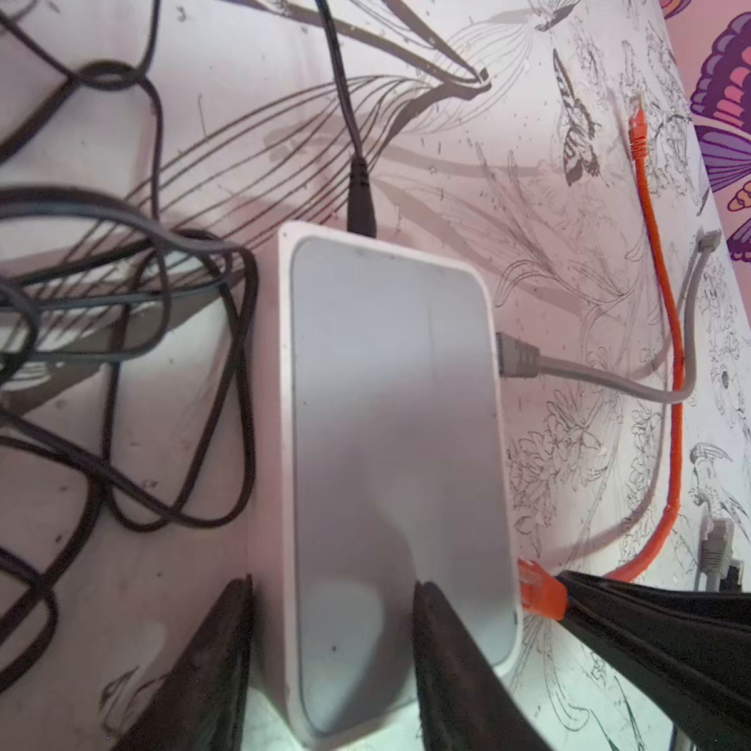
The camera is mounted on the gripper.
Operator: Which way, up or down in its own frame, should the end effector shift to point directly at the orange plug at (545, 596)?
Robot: Down.
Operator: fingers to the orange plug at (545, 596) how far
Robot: 0.083 metres.
